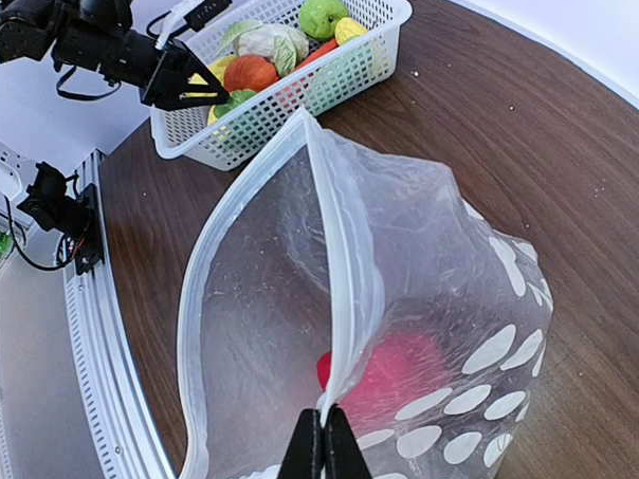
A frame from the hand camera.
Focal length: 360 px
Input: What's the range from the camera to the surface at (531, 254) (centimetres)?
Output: About 29.4 cm.
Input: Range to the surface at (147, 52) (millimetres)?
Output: About 310 mm.
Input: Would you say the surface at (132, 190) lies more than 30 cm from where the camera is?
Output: Yes.
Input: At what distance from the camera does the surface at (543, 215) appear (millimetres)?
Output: About 305 mm.
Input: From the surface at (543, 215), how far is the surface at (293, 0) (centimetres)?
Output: About 49.0 cm.
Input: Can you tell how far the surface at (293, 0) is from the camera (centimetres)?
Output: About 49.6 cm.
